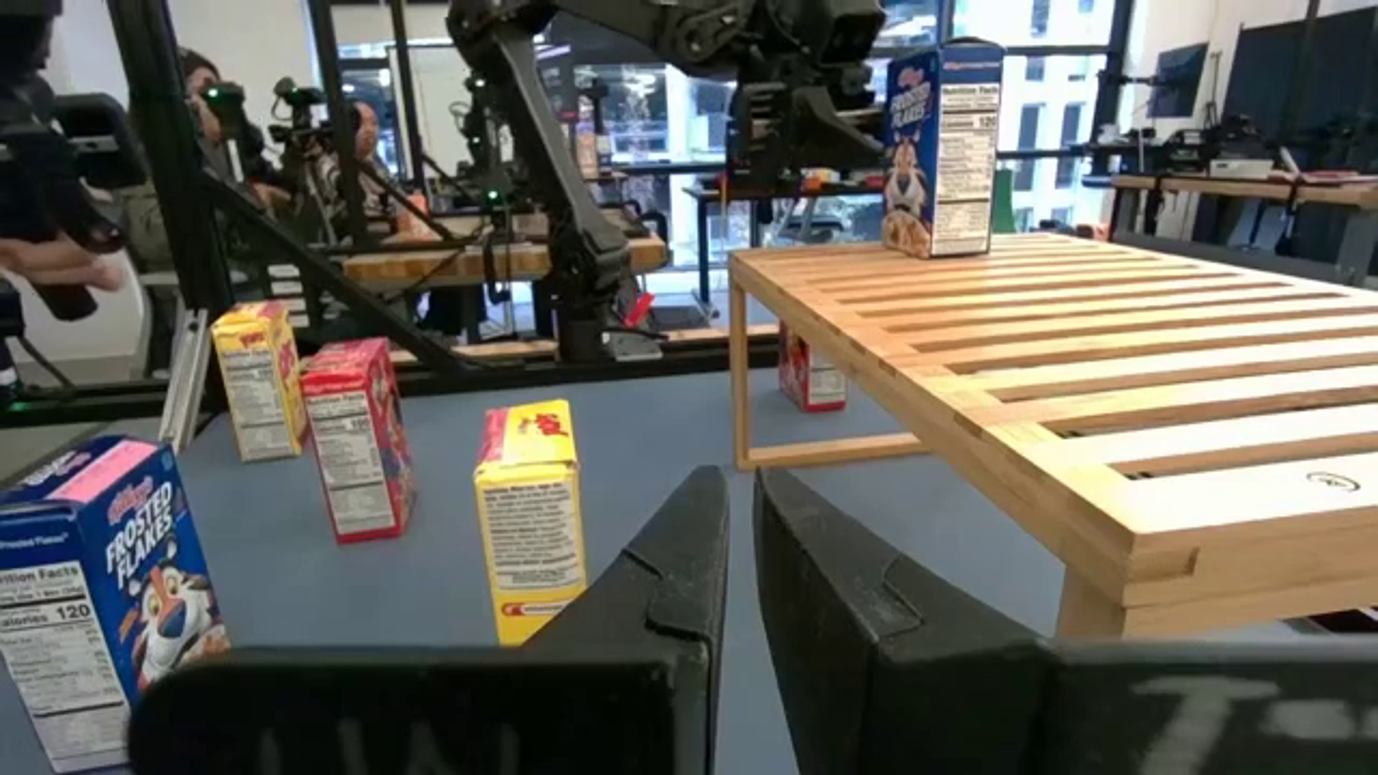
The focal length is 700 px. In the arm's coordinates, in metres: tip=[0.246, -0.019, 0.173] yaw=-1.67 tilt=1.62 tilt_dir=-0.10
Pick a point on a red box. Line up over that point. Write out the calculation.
Red box: at (347, 375)
Going straight down, the gripper lands at: (750, 648)
Error right in the image ≈ -0.222 m
Error up in the image ≈ 0.318 m
Image right, in the arm's axes = (cos(yaw), sin(yaw)) = (cos(-1.67), sin(-1.67)) = (-0.099, -0.995)
Image up, in the arm's axes = (-sin(yaw), cos(yaw)) = (0.995, -0.099)
Move = error right × image right + error up × image up = -0.222 × (-0.099, -0.995) + 0.318 × (0.995, -0.099) = (0.338, 0.189) m
Target = tip + move = (0.246, -0.019) + (0.338, 0.189) = (0.584, 0.170) m
Distance to move = √(0.338² + 0.189²) = 0.387 m
Lined up already (within 0.02 m)? 0.387 ≥ 0.02, so no
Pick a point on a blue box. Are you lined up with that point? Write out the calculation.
Blue box: at (944, 78)
Going straight down, the gripper lands at: (750, 648)
Error right in the image ≈ 0.139 m
Error up in the image ≈ 0.331 m
Image right, in the arm's axes = (cos(yaw), sin(yaw)) = (cos(-1.67), sin(-1.67)) = (-0.099, -0.995)
Image up, in the arm's axes = (-sin(yaw), cos(yaw)) = (0.995, -0.099)
Move = error right × image right + error up × image up = 0.139 × (-0.099, -0.995) + 0.331 × (0.995, -0.099) = (0.316, -0.171) m
Target = tip + move = (0.246, -0.019) + (0.316, -0.171) = (0.562, -0.190) m
Distance to move = √(0.316² + (-0.171)²) = 0.359 m
Lined up (within 0.02 m)? 0.359 ≥ 0.02, so no
